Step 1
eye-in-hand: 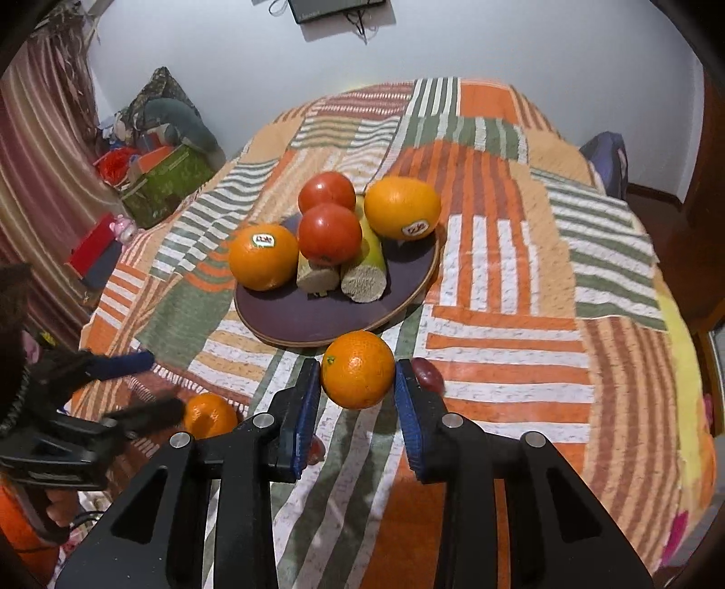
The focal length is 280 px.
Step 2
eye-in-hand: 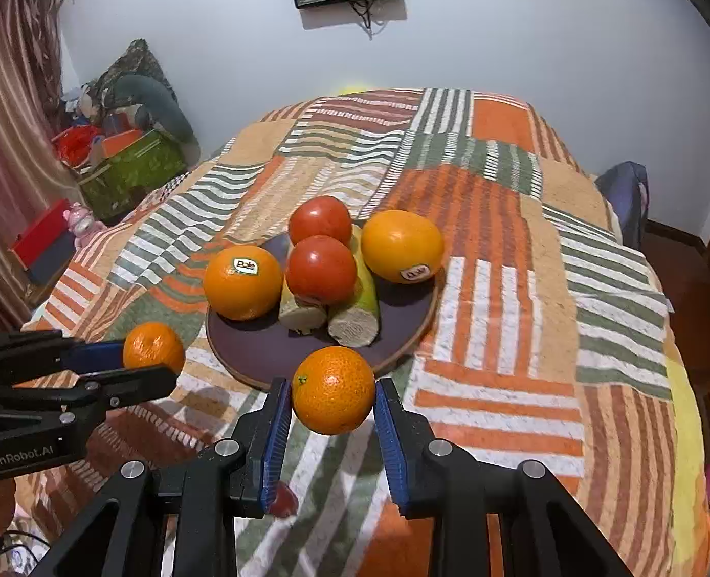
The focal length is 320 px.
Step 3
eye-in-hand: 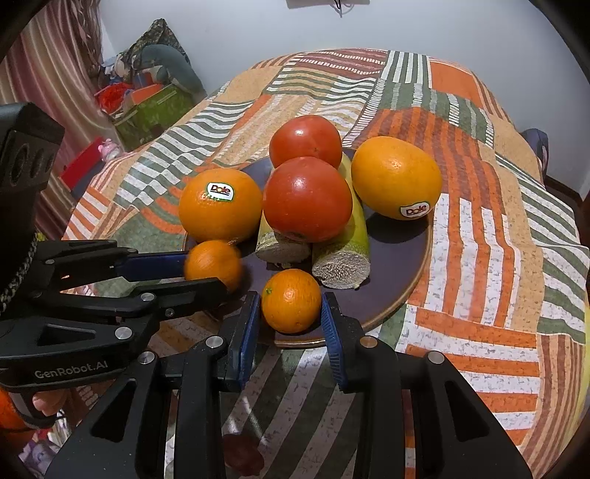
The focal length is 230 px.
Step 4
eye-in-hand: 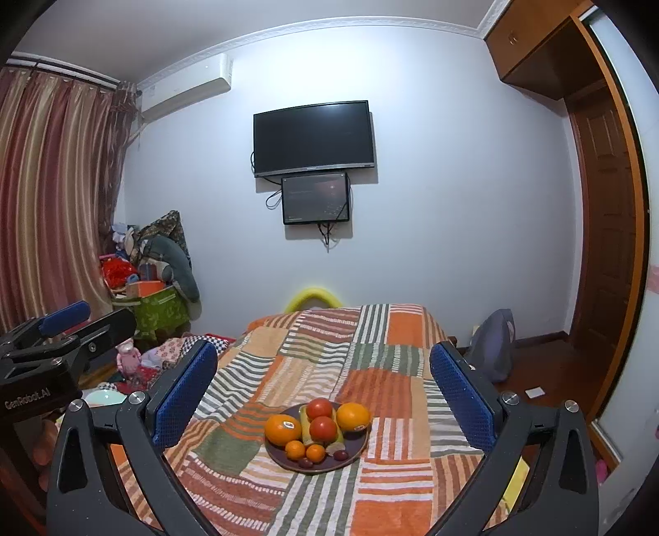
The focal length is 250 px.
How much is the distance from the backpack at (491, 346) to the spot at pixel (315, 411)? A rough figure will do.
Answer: 1.33 m
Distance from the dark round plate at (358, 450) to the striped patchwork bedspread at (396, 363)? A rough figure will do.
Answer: 0.31 m
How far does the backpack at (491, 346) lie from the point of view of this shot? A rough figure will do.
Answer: 1.23 m
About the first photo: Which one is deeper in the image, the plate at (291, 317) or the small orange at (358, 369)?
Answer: the plate
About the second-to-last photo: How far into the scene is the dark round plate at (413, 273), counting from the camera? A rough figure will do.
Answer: 0.12 m
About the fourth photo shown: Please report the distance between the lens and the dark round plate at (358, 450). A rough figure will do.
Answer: 0.36 m
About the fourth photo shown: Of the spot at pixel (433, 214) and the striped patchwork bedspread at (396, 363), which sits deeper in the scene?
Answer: the spot at pixel (433, 214)
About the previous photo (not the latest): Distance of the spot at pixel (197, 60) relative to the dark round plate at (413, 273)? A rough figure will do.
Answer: 1.69 m
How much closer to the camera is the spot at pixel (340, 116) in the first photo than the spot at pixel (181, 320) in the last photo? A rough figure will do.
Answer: 1.20 m
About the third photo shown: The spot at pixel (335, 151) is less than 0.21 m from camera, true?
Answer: yes
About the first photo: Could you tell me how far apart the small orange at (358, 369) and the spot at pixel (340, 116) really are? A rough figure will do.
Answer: 0.52 m
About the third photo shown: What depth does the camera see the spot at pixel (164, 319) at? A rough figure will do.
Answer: 0.09 m
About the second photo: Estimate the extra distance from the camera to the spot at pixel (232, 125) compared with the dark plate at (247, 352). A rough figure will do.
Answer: 1.12 m
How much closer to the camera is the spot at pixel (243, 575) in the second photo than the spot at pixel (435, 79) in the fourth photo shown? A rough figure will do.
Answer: 1.10 m
